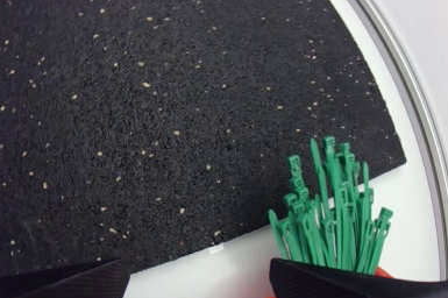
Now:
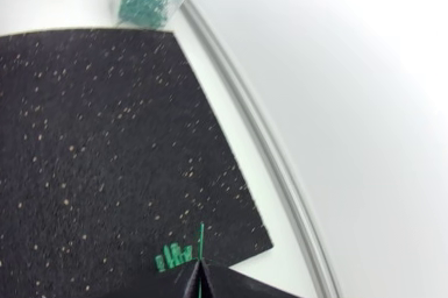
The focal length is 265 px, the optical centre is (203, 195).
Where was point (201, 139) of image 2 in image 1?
[318, 19]
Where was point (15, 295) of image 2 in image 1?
[69, 230]
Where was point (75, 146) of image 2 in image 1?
[154, 16]
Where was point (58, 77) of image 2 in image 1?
out of view
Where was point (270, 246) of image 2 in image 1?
[403, 160]
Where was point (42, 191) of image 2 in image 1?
[108, 74]
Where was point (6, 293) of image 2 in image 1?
[54, 229]
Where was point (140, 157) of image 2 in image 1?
[247, 30]
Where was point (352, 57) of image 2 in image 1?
out of view
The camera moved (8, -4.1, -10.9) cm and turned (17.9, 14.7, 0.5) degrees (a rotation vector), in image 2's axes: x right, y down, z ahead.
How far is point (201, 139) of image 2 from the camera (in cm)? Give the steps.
Match in image 1: (318, 19)
Lens distortion: too large to triangulate
Depth by eye: about 50.4 cm
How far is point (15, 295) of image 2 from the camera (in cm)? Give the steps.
Match in image 1: (69, 230)
Lens distortion: too large to triangulate
Depth by eye: about 26.5 cm
